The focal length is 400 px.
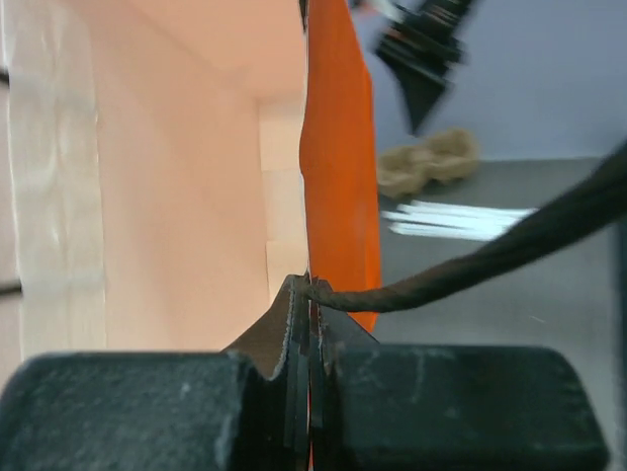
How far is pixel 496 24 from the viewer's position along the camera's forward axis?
66.9cm

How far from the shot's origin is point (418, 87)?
0.453 metres

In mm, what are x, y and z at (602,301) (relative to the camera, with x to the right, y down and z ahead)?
(432, 98, 584)

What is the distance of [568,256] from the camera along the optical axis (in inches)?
25.41

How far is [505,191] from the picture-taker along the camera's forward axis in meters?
0.773

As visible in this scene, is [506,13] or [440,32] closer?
[440,32]

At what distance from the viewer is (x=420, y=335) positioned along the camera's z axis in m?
0.663

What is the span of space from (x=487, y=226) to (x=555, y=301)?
18.1 cm

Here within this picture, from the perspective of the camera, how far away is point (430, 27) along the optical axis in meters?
0.438

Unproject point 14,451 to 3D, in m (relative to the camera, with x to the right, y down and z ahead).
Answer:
(-0.022, 0.016, 0.029)

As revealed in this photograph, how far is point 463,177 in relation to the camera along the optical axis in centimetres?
83.6

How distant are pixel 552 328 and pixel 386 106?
552mm

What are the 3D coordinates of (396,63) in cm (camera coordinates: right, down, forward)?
(9.3, -19.3, 44.3)

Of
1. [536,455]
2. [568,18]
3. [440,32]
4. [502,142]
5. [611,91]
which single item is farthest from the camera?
[502,142]

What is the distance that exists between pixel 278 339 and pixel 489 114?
85.3cm

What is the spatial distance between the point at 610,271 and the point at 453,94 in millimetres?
427

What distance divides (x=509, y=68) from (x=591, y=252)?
1.167 feet

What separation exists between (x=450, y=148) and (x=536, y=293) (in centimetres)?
35.4

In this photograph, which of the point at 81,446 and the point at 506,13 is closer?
the point at 81,446

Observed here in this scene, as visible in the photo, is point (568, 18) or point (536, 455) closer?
point (536, 455)

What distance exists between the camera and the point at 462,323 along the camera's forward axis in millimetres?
648

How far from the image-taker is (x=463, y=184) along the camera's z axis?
2.706 feet

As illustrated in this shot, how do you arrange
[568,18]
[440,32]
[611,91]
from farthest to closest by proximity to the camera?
1. [611,91]
2. [568,18]
3. [440,32]
